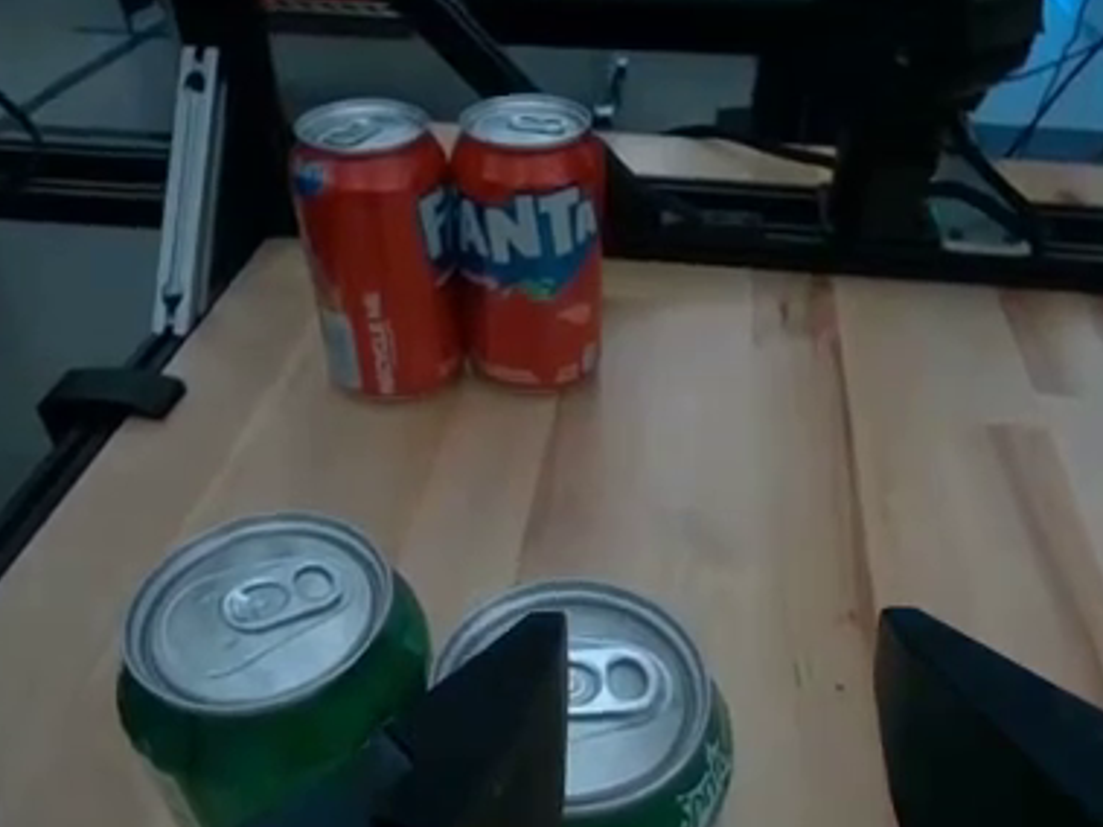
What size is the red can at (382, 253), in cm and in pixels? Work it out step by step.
Real span ≈ 13.0 cm
Edge pixels: (357, 99), (407, 398)
Span in the image = sqrt((407 - 357)^2 + (398 - 99)^2) = 303 px
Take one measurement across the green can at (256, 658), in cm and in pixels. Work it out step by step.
Real span ≈ 6.0 cm
Edge pixels: (130, 735), (397, 574)
Span in the image = sqrt((397 - 130)^2 + (735 - 574)^2) = 312 px
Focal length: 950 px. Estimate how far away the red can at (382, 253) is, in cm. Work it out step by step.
Depth = focal length * real span / span in the image = 950 * 13.0 / 303 = 40.8 cm
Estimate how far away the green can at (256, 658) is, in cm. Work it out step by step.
Depth = focal length * real span / span in the image = 950 * 6.0 / 312 = 18.3 cm
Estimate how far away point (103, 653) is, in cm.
34.1
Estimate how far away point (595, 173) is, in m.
0.402
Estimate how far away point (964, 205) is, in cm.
56.2
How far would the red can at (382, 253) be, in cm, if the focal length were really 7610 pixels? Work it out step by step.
Depth = focal length * real span / span in the image = 7610 * 13.0 / 303 = 326.5 cm
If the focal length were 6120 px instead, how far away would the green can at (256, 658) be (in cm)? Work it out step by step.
Depth = focal length * real span / span in the image = 6120 * 6.0 / 312 = 117.7 cm
